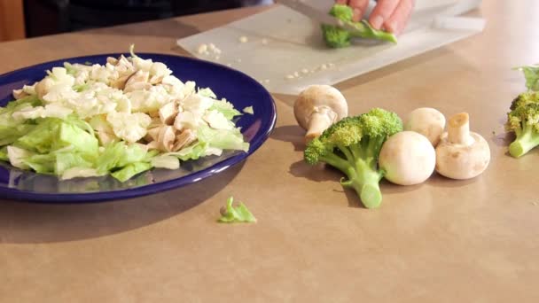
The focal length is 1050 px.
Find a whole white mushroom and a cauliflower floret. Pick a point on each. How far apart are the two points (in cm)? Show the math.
Whole white mushroom: pixel (461, 150), depth ≈ 85.0 cm
Cauliflower floret: pixel (129, 125), depth ≈ 82.2 cm
Difference across the image ≈ 26.7 cm
Depth difference = 85.0 − 82.2 = 2.8 cm
Total distance = √(difference across the image² + depth difference²) = √(26.7² + 2.8²) = 26.8 cm
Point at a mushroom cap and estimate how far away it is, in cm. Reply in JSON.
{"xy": [407, 158], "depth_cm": 83.2}
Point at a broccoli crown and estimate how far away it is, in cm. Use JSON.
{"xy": [356, 151], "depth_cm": 85.8}
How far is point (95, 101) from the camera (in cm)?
83.2
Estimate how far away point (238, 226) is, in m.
0.81
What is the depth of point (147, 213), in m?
0.82
